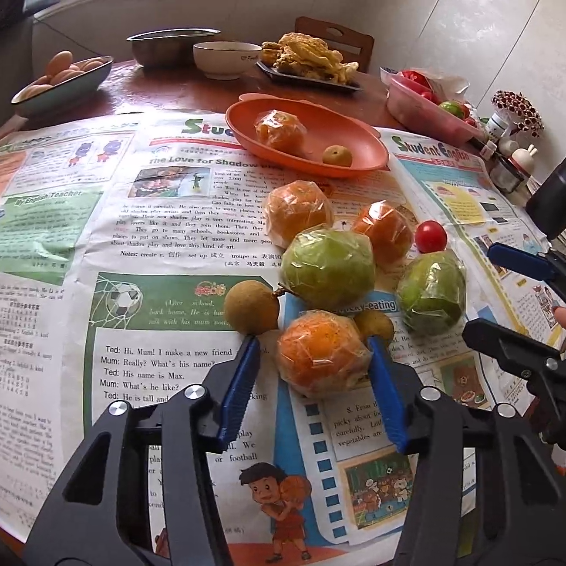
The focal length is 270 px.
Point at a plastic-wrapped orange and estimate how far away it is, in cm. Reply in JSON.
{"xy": [321, 353], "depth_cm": 10.1}
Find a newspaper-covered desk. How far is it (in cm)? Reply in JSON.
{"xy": [93, 278], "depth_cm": 11.5}
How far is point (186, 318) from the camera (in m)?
0.124
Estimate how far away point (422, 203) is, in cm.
25.3
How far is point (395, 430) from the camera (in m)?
0.072
